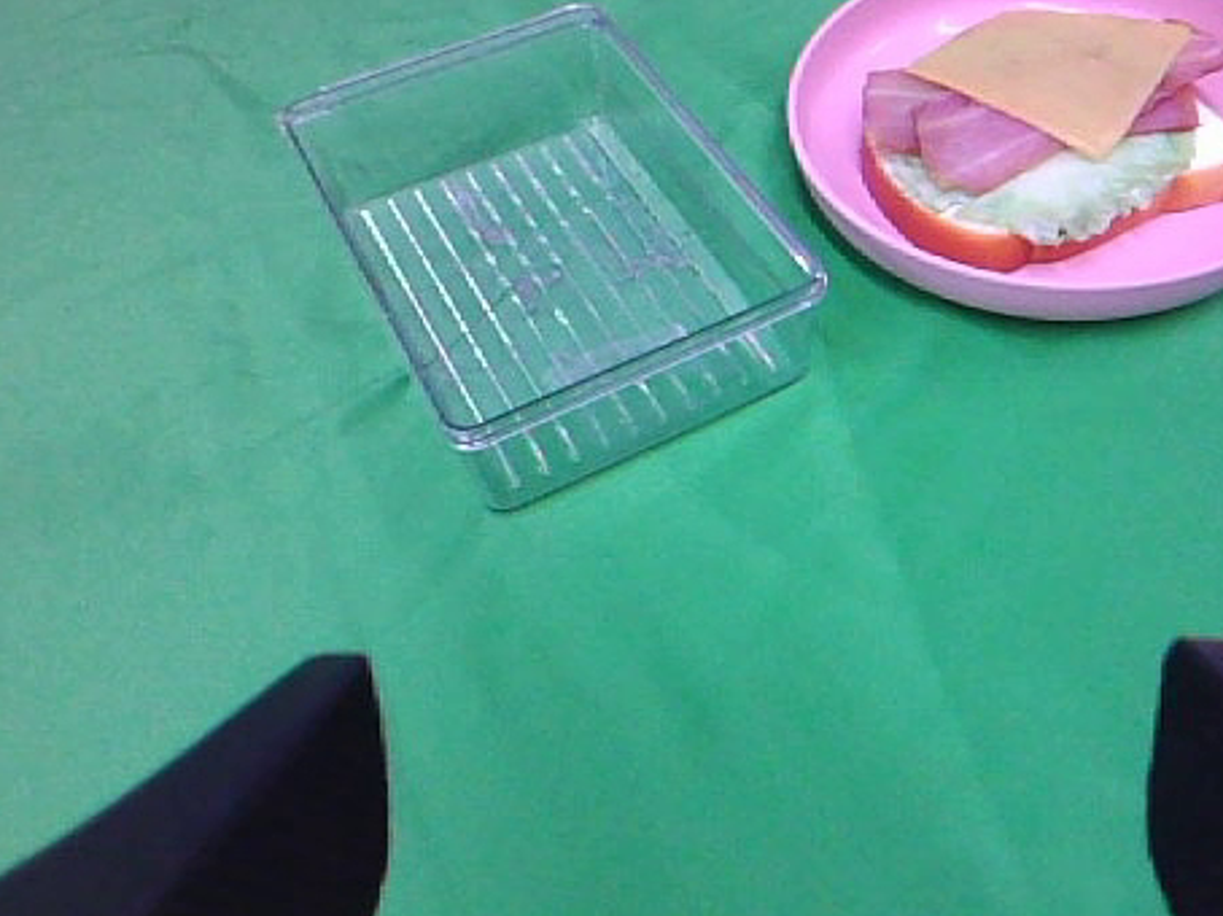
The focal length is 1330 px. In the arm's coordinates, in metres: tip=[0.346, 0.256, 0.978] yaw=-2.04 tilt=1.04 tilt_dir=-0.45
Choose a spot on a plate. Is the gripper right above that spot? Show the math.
Plate: pixel (1178, 259)
Going straight down, the gripper lands: below the image
Gap right in the image ≈ 0.152 m
Gap up in the image ≈ 0.296 m
Image right, in the arm's axes = (cos(yaw), sin(yaw)) = (cos(-2.04), sin(-2.04)) = (-0.452, -0.892)
Image up, in the arm's axes = (-sin(yaw), cos(yaw)) = (0.892, -0.452)
Move = gap right * image right + gap up * image up = 0.152 * (-0.452, -0.892) + 0.296 * (0.892, -0.452) = (0.195, -0.269) m
New position = tip + move = (0.346, 0.256) + (0.195, -0.269) = (0.541, -0.013) m
Length of the move = sqrt(0.195^2 + (-0.269)^2) = 0.332 m
Lined up (within 0.02 m)? 0.332 >= 0.02, so no
